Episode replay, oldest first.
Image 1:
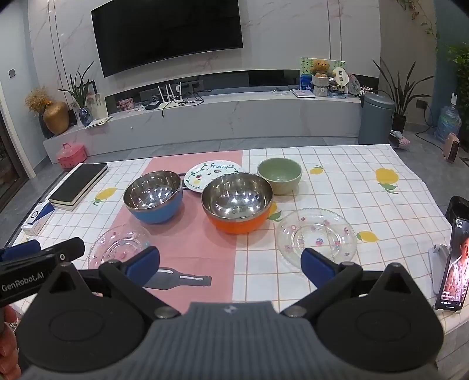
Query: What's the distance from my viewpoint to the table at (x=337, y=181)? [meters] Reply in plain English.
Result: The depth is 0.506 metres.
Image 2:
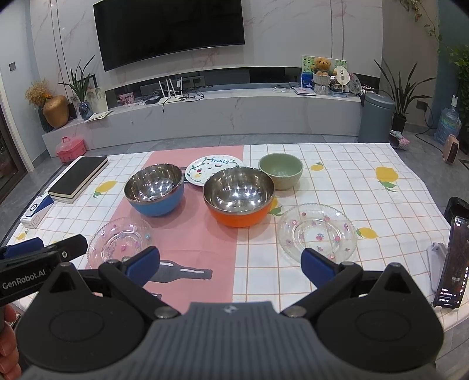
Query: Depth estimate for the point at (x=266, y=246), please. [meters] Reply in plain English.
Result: About 0.380 metres.
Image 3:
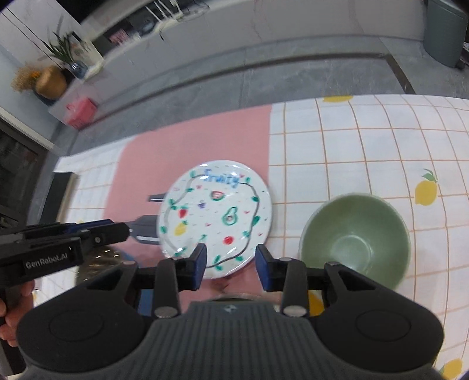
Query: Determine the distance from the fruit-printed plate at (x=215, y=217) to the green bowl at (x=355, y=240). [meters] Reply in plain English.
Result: Looks like 0.160 metres.
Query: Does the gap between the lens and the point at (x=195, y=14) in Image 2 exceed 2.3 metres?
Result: no
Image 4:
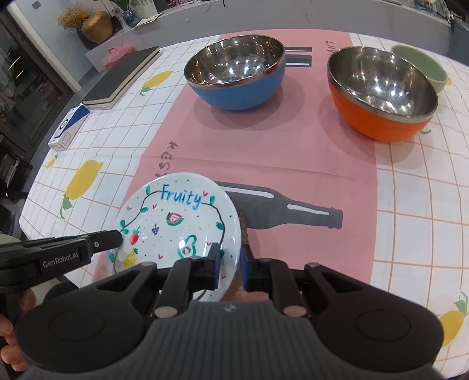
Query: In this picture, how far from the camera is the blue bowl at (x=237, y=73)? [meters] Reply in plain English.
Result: Looks like 0.272 metres.
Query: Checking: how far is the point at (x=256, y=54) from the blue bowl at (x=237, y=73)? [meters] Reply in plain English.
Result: roughly 0.038 metres
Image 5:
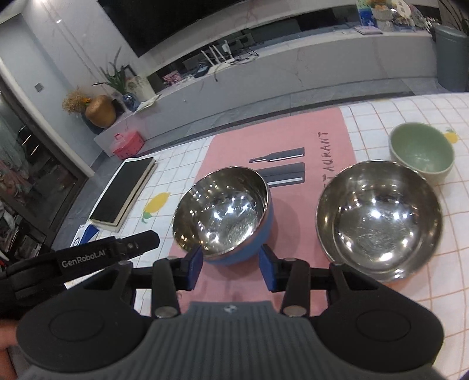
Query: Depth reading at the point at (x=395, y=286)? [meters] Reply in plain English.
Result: The point at (x=395, y=286) sits about 0.172 metres away.
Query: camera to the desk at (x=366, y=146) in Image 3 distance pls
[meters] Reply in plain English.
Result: It's roughly 0.228 metres from the lens.
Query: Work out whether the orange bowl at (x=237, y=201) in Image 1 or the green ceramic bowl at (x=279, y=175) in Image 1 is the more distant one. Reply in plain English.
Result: I think the green ceramic bowl.
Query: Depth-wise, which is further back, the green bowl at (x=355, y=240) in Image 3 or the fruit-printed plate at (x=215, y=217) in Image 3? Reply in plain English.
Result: It would be the fruit-printed plate.
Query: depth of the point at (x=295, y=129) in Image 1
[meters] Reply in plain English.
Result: Approximately 1.602 metres.
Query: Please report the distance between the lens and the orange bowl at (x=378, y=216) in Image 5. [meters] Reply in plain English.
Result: 0.194 metres from the camera.
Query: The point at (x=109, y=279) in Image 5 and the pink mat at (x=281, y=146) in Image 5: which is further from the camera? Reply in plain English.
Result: That would be the pink mat at (x=281, y=146) in Image 5.
